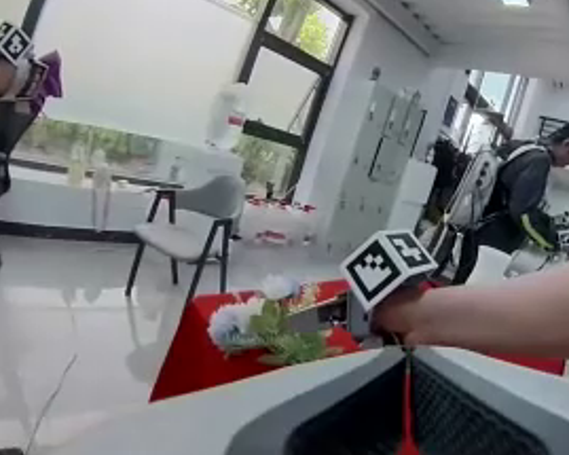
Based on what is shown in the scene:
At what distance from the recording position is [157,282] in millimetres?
2245

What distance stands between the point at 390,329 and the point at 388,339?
0.013 metres

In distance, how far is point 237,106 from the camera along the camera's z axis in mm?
2331

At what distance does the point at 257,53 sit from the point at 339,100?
3.055 feet

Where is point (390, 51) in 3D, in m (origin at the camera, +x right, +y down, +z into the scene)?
(1.087, -2.016, 3.186)

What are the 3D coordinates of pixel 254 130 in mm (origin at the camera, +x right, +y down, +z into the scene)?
(-324, -960, 3246)

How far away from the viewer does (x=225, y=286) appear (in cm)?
194.1

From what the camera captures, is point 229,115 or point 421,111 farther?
point 421,111

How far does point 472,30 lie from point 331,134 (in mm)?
2017

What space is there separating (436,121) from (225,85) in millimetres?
3133

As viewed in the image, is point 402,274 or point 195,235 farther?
point 195,235

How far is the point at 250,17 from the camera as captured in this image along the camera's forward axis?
268.7 centimetres

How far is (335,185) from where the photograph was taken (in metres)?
3.088

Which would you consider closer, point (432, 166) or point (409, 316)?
point (409, 316)

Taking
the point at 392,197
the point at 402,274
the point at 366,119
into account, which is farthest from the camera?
the point at 392,197

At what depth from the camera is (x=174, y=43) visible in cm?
251.1

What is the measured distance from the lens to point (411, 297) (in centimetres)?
33.1

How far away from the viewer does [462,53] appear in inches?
124.36

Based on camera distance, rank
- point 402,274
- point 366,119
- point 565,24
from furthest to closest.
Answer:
point 366,119 > point 565,24 > point 402,274

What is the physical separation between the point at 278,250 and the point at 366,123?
4.849ft

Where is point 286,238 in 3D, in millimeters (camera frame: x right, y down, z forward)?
(17, 101, 3151)

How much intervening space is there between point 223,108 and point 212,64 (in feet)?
2.445

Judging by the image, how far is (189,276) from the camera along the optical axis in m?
2.436
